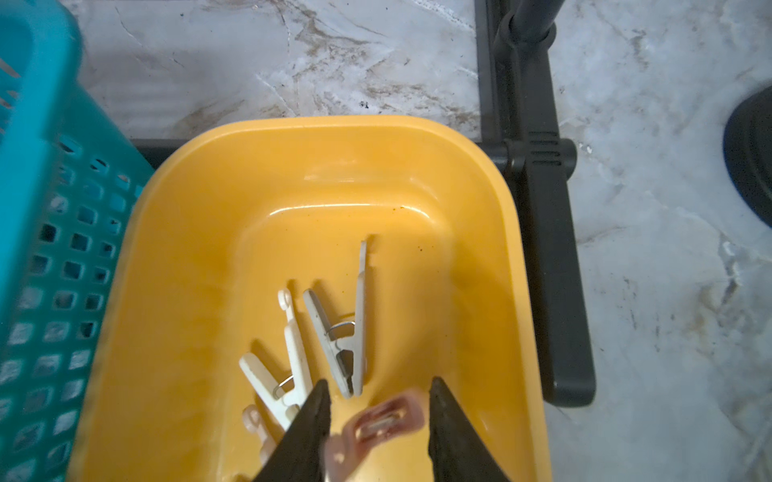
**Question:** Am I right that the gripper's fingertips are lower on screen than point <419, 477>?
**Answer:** no

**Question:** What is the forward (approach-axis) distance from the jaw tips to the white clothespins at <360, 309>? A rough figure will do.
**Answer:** 6 centimeters

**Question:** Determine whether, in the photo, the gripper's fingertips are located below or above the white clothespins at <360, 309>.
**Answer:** below

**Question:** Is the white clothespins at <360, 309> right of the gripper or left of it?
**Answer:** left

